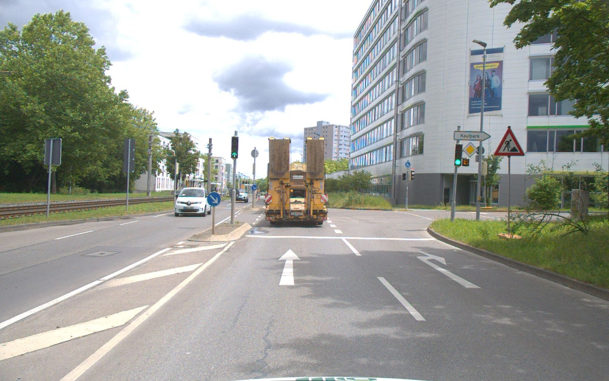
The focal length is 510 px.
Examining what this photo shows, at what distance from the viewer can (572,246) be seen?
1152 cm

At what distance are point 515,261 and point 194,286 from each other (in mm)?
6745

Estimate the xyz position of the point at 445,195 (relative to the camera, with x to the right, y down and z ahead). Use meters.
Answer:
(15.09, 0.81, 56.89)

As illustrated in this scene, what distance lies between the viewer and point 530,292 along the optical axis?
797 cm

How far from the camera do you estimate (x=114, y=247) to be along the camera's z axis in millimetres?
13203

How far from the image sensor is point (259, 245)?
13931mm

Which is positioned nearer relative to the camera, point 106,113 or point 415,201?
point 106,113

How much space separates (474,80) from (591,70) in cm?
4232

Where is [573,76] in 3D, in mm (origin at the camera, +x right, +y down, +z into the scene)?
(5849, -2345, 11351)

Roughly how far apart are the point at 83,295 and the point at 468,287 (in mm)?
5892

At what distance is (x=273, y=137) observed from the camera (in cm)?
2031

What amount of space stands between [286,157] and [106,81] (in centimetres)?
4330

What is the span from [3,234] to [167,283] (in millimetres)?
10704

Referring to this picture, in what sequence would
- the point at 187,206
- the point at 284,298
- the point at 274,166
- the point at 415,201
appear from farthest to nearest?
the point at 415,201
the point at 187,206
the point at 274,166
the point at 284,298

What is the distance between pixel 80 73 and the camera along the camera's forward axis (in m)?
49.2

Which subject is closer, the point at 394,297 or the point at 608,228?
the point at 394,297

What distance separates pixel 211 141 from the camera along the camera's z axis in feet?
238

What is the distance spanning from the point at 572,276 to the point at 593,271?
448 millimetres

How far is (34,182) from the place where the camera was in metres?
65.1

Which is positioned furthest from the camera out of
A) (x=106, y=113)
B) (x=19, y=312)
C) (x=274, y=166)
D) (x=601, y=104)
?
(x=106, y=113)

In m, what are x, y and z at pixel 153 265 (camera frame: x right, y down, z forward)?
(-3.12, 1.49, 10.30)

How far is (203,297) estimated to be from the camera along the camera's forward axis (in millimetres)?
7243

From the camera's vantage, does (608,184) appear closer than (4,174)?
Yes
